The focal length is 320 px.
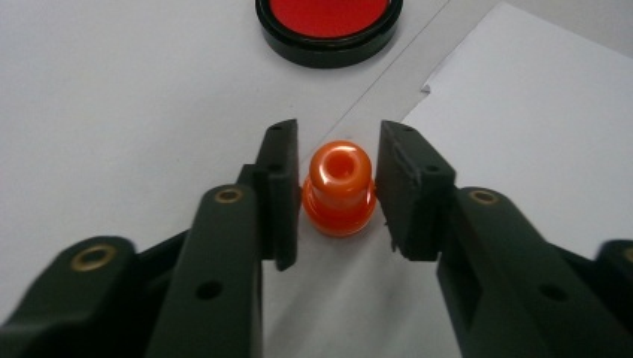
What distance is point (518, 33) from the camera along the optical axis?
150 millimetres

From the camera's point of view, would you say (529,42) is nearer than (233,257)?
No

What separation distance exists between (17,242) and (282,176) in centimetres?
11.4

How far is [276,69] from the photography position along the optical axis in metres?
0.147

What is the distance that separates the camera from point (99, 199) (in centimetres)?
12.5

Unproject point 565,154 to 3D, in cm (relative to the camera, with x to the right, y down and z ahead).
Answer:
(9.8, -0.9, 12.5)

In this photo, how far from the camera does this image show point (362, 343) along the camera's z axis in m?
0.102

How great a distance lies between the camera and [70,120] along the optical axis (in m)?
0.139

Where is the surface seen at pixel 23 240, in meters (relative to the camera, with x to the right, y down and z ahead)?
(-0.108, 0.023, 0.119)

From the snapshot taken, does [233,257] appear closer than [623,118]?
Yes

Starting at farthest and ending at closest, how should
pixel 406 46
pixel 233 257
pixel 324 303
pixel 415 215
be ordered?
pixel 406 46
pixel 324 303
pixel 415 215
pixel 233 257

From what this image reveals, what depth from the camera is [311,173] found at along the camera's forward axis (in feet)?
0.332

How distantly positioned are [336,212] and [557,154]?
0.305ft

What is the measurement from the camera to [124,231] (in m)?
0.119

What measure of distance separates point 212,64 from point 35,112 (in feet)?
0.264

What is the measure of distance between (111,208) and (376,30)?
130 mm

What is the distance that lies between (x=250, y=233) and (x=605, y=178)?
135 millimetres

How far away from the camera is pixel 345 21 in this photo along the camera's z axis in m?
0.141

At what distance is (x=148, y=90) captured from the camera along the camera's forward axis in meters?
0.144

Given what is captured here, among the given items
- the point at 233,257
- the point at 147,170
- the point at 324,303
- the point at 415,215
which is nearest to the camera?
the point at 233,257

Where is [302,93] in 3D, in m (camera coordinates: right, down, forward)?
(-0.006, -0.037, 0.141)

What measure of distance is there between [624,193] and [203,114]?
6.54 inches
